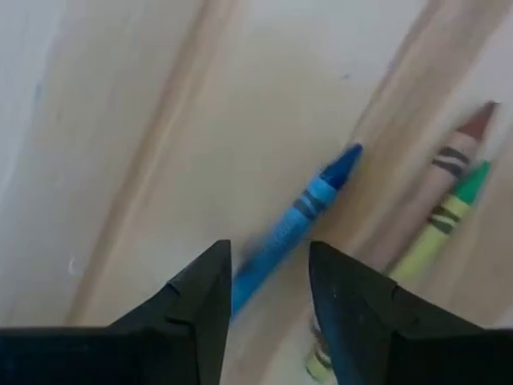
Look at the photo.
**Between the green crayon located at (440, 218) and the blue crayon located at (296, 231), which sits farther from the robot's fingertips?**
The green crayon.

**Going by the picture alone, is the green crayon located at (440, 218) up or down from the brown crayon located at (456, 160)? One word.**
Down.

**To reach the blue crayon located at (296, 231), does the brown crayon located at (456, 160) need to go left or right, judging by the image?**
Left.

